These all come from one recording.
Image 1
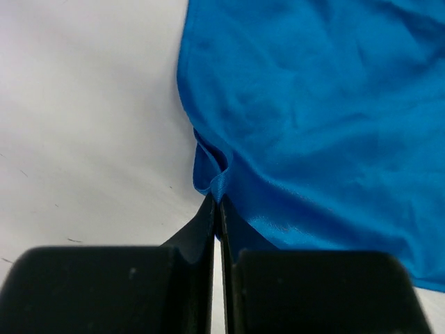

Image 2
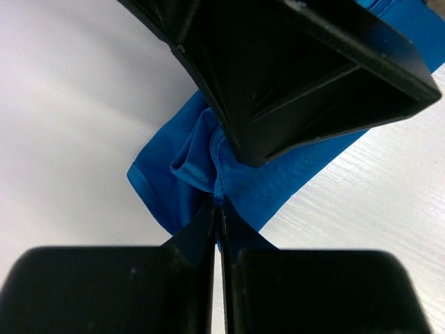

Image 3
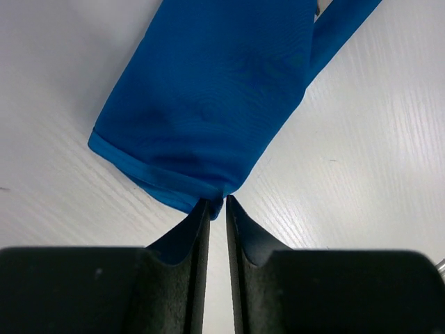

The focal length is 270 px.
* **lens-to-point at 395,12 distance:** 16.6 cm
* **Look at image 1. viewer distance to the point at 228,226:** 9.8 cm
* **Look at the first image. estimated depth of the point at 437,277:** 19.6 cm
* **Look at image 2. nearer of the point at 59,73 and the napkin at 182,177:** the napkin at 182,177
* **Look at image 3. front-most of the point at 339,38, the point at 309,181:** the point at 339,38
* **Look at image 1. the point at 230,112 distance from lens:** 17.1 cm
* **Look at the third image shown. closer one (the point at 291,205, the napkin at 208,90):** the napkin at 208,90
